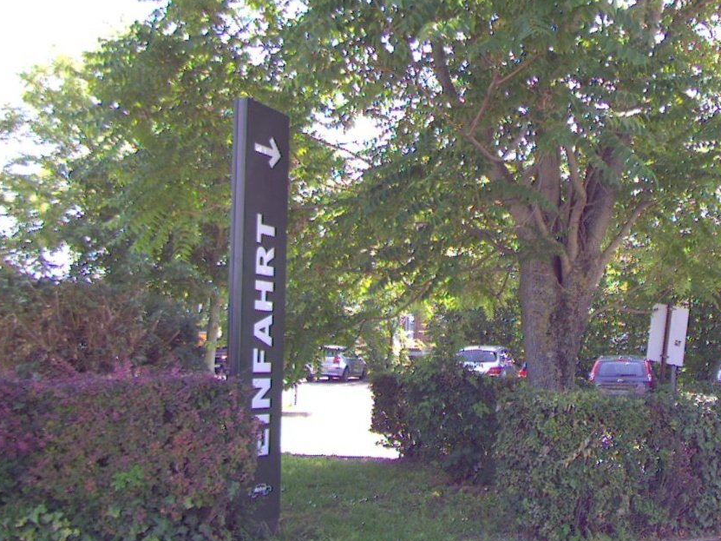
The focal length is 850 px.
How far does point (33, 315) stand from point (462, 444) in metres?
3.91

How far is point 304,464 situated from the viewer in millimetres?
9169

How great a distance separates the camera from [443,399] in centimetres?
757

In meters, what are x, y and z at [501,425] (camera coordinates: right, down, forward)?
(0.96, 1.02, 5.72)

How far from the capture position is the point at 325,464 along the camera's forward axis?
9.15 meters

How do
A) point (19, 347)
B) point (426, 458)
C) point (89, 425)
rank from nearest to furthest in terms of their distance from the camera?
point (89, 425) < point (19, 347) < point (426, 458)

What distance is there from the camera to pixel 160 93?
25.3ft

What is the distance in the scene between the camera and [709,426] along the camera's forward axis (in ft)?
19.9

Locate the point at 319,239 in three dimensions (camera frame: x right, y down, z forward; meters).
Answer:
(-0.45, -0.34, 9.95)

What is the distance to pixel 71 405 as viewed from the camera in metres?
4.56

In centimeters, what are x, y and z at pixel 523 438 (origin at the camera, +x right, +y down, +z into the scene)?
(106, 105, 543)

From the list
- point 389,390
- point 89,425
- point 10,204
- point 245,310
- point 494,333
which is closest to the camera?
point 89,425

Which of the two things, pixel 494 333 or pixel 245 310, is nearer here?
pixel 245 310

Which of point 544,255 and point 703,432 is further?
point 544,255

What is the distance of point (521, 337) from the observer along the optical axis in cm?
846

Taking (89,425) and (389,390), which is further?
(389,390)

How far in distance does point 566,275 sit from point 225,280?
3909 millimetres

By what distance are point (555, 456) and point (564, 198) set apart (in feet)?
11.2

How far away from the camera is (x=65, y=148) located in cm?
2460

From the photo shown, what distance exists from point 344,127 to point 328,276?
128 inches

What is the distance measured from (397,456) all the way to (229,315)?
4.81 meters

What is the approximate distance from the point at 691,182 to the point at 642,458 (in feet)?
7.77

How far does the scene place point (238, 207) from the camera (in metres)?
5.77
